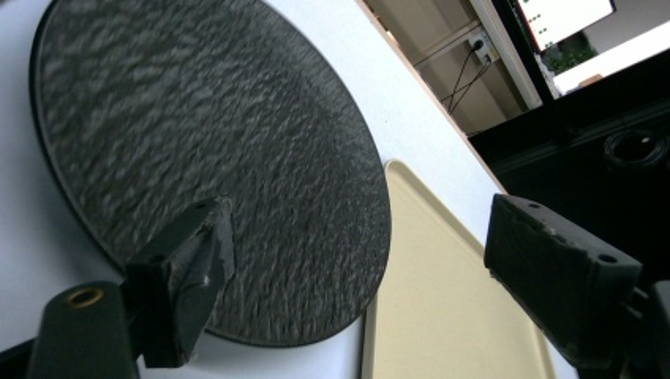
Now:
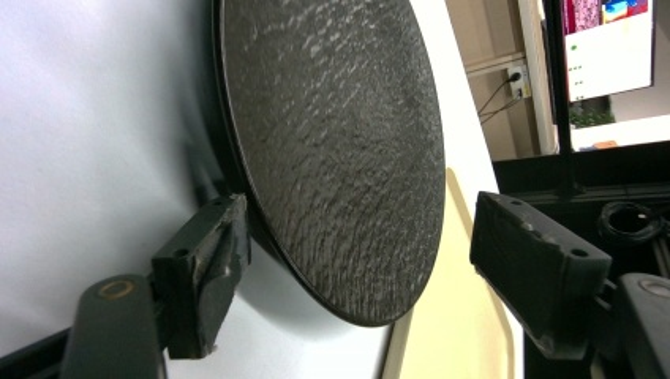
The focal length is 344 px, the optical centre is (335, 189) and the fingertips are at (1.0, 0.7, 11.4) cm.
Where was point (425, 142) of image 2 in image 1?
[353, 147]
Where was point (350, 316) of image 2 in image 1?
[273, 342]
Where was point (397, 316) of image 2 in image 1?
[344, 325]
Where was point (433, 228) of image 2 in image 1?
[381, 226]
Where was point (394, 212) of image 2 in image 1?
[329, 224]
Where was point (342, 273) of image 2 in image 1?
[261, 303]
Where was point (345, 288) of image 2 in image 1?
[265, 316]
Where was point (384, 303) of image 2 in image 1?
[324, 317]
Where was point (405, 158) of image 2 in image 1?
[333, 169]
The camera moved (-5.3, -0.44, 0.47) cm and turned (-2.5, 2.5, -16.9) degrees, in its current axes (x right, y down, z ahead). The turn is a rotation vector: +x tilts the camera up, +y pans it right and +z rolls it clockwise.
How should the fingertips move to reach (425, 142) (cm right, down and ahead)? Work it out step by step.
Match in image 1: (353, 147)
Lens distortion: small
Without the rotation = (353, 147) rotated by (2.5, -2.5, 16.9) degrees = (352, 137)
Parallax in x = 352 - 425 = -73 px
Pixels from centre = 352 - 335 = 17 px
Depth = (focal length × move right - pixels from centre × move ahead) / parallax = (344 × (-5.3) - 17 × 0.47) / (-73) = (-1823.2 - 7.99) / (-73) = -1831.19 / (-73) = 25.1 cm
Right of the camera = (x - centre x) × depth / focal length = (425 - 335) × 25.1 / 344 = 6.6 cm
Down from the camera = (y - centre y) × depth / focal length = (142 - 189) × 25.1 / 344 = -3.4 cm
Offset = (right, down, depth) - fingertips = (6.6, -3.4, 25.1) - (1.0, 0.7, 11.4) = (5.6, -4.1, 13.7) cm
Would the fingertips close on that exact spot? no
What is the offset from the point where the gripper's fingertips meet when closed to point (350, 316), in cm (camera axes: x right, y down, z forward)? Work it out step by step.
Match in image 1: (273, 342)
Lens distortion: small
Without the rotation = (273, 342) rotated by (2.5, -2.5, 16.9) degrees = (219, 300)
Parallax in x = 219 - 350 = -131 px
Pixels from centre = 219 - 335 = -116 px
Depth = (focal length × move right - pixels from centre × move ahead) / parallax = (344 × (-5.3) - (-116) × 0.47) / (-131) = (-1823.2 - (-54.52)) / (-131) = -1768.68 / (-131) = 13.5 cm
Right of the camera = (x - centre x) × depth / focal length = (350 - 335) × 13.5 / 344 = 0.6 cm
Down from the camera = (y - centre y) × depth / focal length = (316 - 189) × 13.5 / 344 = 5.0 cm
Offset = (right, down, depth) - fingertips = (0.6, 5.0, 13.5) - (1.0, 0.7, 11.4) = (-0.4, 4.3, 2.1) cm
Would the fingertips close on that exact spot? no
